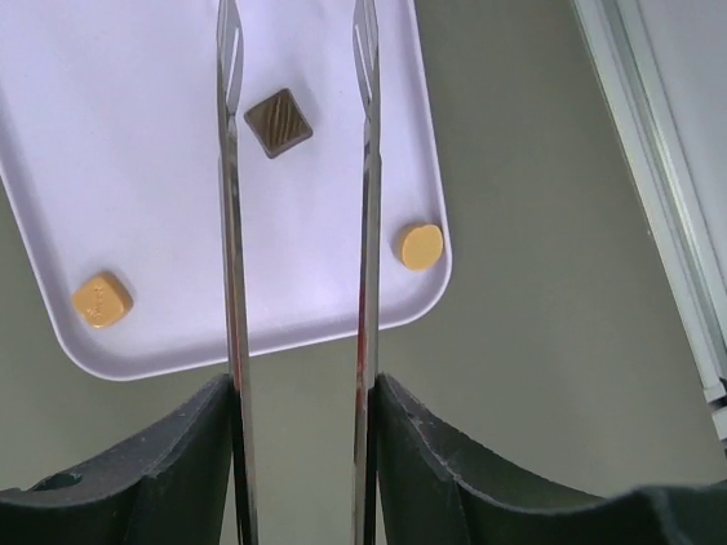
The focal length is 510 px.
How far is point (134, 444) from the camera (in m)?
0.09
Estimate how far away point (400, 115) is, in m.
0.26
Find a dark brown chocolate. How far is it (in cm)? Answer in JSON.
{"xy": [278, 122], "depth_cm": 25.5}
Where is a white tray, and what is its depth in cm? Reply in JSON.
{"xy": [93, 91], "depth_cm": 26.0}
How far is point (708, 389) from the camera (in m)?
0.30
